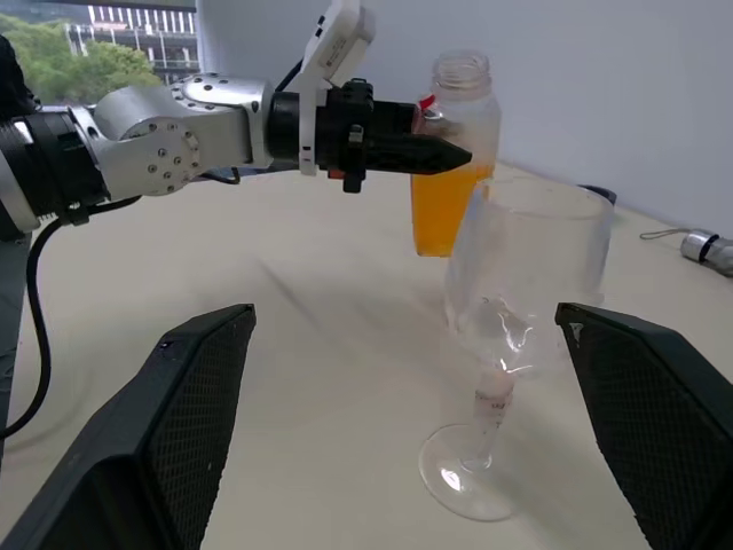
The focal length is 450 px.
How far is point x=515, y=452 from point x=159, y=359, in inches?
10.2
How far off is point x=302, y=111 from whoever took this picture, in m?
0.283
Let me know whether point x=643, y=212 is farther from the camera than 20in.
Yes.
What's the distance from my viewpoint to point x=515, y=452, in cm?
27.6
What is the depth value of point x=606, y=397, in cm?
8.4
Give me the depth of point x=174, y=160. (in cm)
28.8
